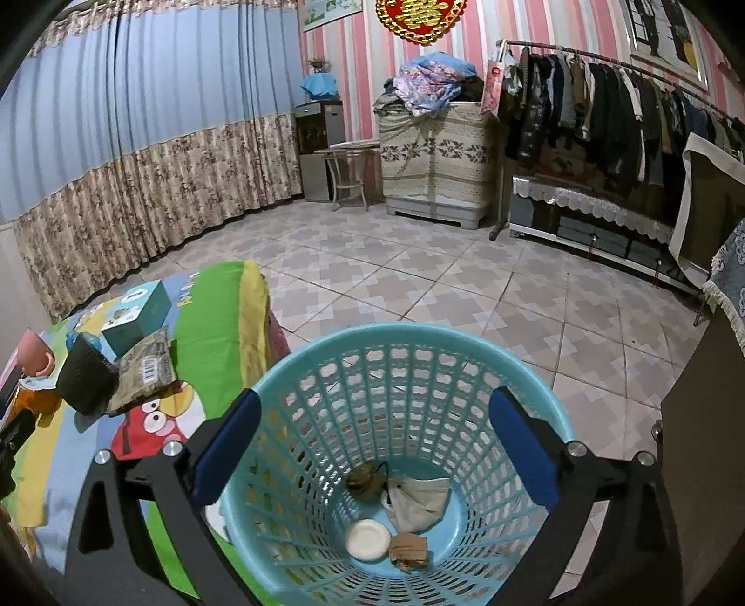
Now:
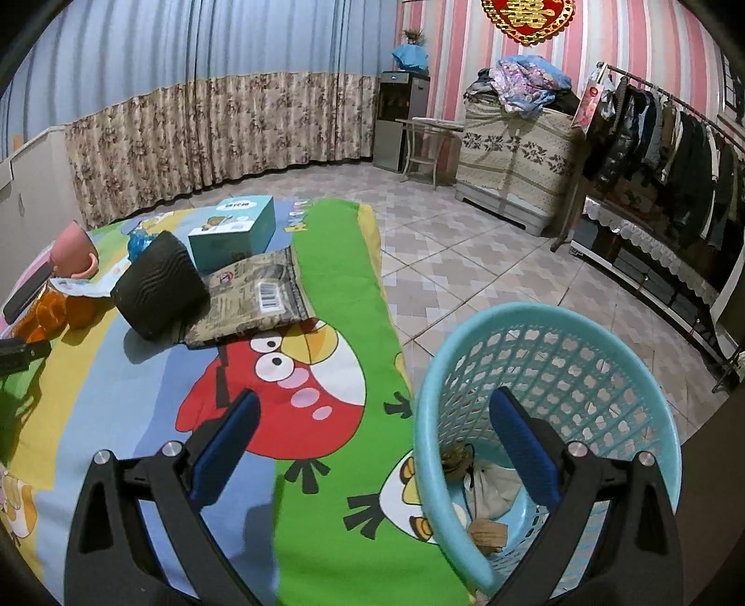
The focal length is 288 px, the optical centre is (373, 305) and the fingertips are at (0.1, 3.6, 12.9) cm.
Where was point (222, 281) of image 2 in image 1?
[127, 362]
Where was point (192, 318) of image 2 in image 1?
[110, 394]
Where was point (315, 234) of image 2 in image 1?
[197, 304]
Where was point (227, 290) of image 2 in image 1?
[127, 369]
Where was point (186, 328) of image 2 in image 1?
[108, 402]
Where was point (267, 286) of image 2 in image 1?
[149, 362]
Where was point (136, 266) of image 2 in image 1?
[66, 365]
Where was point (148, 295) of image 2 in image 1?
[75, 384]
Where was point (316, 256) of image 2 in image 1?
[195, 325]
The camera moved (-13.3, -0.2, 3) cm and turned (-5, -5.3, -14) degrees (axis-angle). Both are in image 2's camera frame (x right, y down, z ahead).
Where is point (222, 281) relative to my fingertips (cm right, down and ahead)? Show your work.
Match in image 1: (127, 362)
Lens distortion: too large to triangulate
Depth ≈ 23.8 cm
Right of the camera ≈ -13.9 cm
Down from the camera ≈ -2.3 cm
Offset = (right, down, depth) - fingertips = (-13.9, -2.3, 23.8) - (0.1, 3.6, 12.9) = (-14.0, -5.9, 10.9) cm
Between the fingers? no
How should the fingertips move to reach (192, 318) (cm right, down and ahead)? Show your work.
Match in image 1: (110, 394)
Lens distortion: too large to triangulate
Depth ≈ 20.3 cm
Right of the camera ≈ -14.9 cm
Down from the camera ≈ 1.0 cm
Offset = (right, down, depth) - fingertips = (-14.9, 1.0, 20.3) - (0.1, 3.6, 12.9) = (-15.0, -2.6, 7.4) cm
Between the fingers? no
